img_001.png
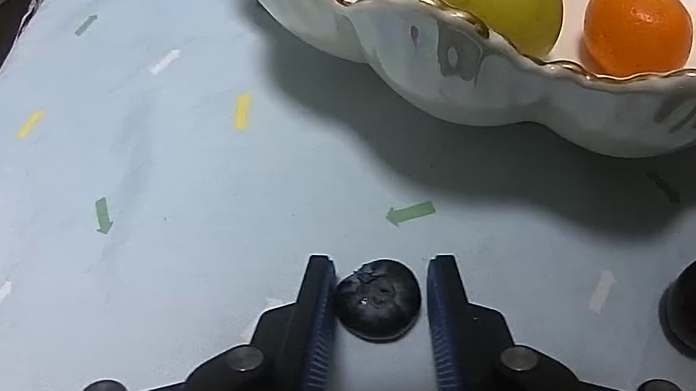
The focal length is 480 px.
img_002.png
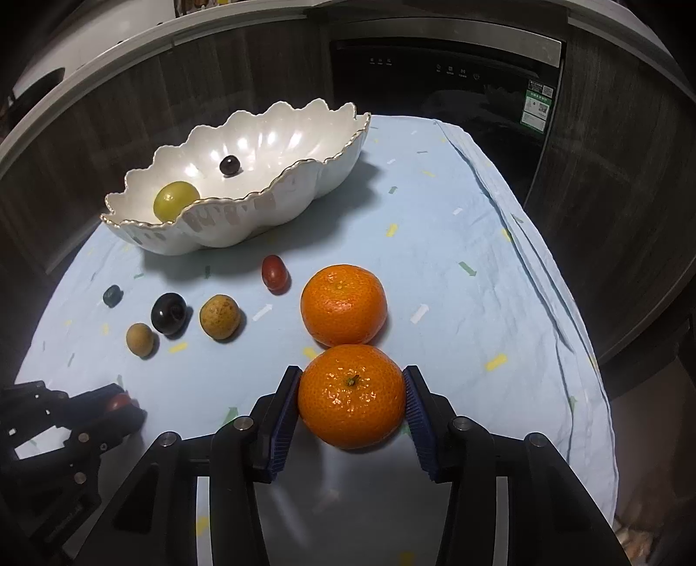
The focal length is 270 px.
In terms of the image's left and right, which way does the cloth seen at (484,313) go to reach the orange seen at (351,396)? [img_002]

left

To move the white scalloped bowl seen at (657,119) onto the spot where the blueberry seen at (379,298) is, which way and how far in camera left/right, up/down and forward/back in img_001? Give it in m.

left by 0.062 metres, down by 0.044 metres, forward by 0.021 metres

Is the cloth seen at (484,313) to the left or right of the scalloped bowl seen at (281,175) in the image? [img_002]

right

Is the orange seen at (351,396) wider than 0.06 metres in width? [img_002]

no

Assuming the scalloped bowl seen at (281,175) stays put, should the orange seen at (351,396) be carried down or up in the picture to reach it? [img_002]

up

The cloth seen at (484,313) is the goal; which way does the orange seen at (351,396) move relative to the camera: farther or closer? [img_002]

farther

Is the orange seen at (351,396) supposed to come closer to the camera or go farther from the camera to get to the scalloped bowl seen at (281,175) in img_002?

farther

